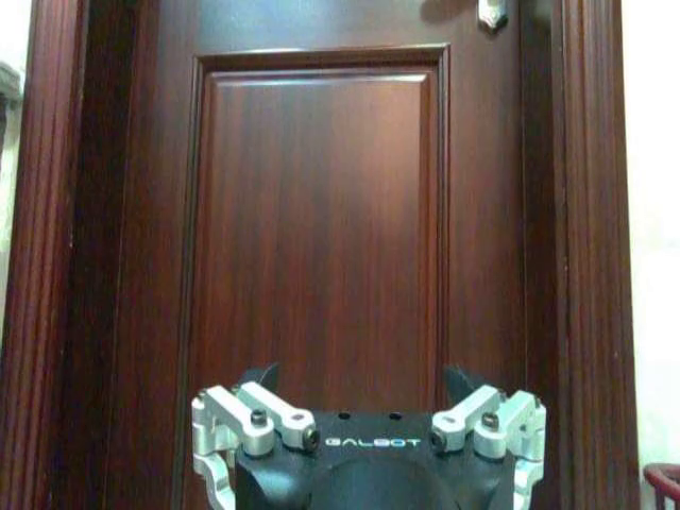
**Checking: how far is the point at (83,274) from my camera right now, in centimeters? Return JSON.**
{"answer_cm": 54.4}

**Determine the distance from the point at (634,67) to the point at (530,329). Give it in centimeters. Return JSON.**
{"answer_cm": 29.8}

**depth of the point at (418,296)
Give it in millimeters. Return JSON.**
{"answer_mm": 572}

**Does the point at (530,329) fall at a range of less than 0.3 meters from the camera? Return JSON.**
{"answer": false}

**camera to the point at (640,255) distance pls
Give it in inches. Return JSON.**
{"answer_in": 17.3}

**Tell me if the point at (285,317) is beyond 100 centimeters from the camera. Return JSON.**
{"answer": false}

